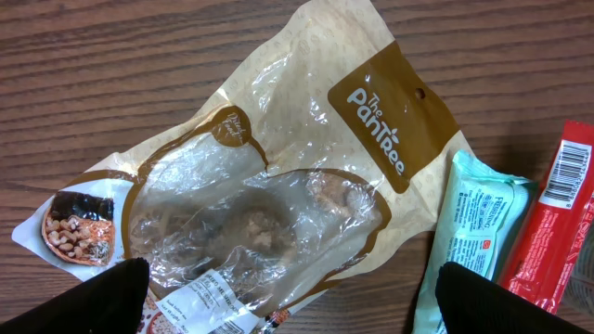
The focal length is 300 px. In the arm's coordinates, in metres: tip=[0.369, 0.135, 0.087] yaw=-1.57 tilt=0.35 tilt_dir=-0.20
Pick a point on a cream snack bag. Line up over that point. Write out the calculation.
Cream snack bag: pixel (266, 200)
Spot straight below the gripper: (285, 218)
Error right in the image: about -0.010 m
Error up in the image: about 0.010 m
Image right, in the arm's axes = (cos(yaw), sin(yaw)) = (cos(-1.57), sin(-1.57)) = (0.001, -1.000)
Image up, in the arm's axes = (-sin(yaw), cos(yaw)) = (1.000, 0.001)
Move = error right * image right + error up * image up = -0.010 * (0.001, -1.000) + 0.010 * (1.000, 0.001) = (0.010, 0.010) m
Goal = tip + move = (0.369, 0.135) + (0.010, 0.010) = (0.379, 0.145) m
Length of the move = sqrt(0.010^2 + 0.010^2) = 0.014 m
Lined up before the move (within 0.02 m)? 0.014 < 0.02, so yes
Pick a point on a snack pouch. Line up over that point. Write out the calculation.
Snack pouch: pixel (485, 205)
Spot straight below the gripper: (285, 218)
Error right in the image: about 0.110 m
Error up in the image: about 0.008 m
Image right, in the arm's axes = (cos(yaw), sin(yaw)) = (cos(-1.57), sin(-1.57)) = (0.001, -1.000)
Image up, in the arm's axes = (-sin(yaw), cos(yaw)) = (1.000, 0.001)
Move = error right * image right + error up * image up = 0.110 * (0.001, -1.000) + 0.008 * (1.000, 0.001) = (0.008, -0.110) m
Goal = tip + move = (0.369, 0.135) + (0.008, -0.110) = (0.377, 0.025) m
Length of the move = sqrt(0.008^2 + (-0.110)^2) = 0.110 m
Lined up before the move (within 0.02 m)? 0.110 >= 0.02, so no
